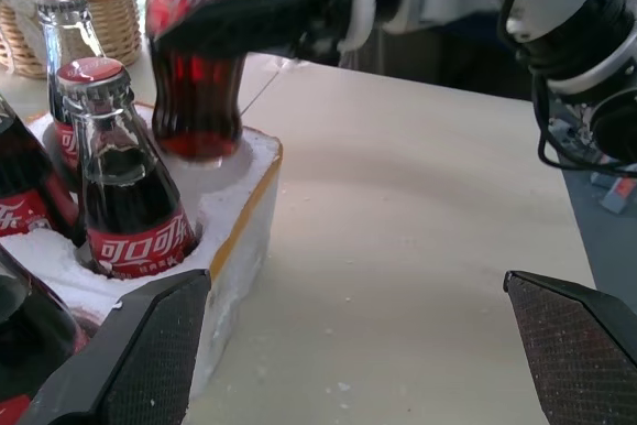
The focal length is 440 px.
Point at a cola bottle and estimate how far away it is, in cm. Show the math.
Position in the image: (183, 101)
Endpoints: (154, 73), (241, 73)
Apparent size = 241 - 154 = 87 px
Real size ≈ 4.3 cm
Depth = focal length × real size / apparent size = 440 × 4.3 / 87 = 21.7 cm
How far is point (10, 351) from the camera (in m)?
0.14
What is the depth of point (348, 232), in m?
0.39
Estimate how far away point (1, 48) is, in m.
0.53
